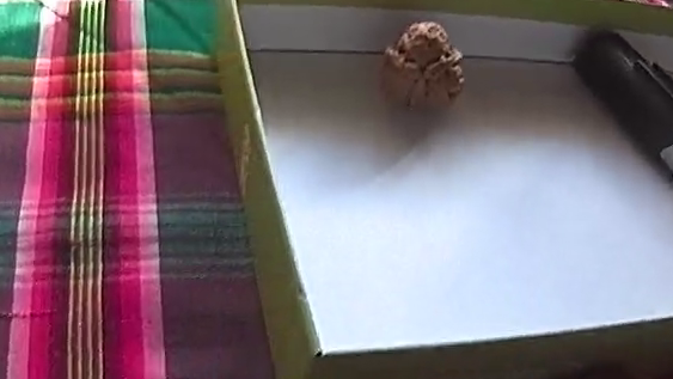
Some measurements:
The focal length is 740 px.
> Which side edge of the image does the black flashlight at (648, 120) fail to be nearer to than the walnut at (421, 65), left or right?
left
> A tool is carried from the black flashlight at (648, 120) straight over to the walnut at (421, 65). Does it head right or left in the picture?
left
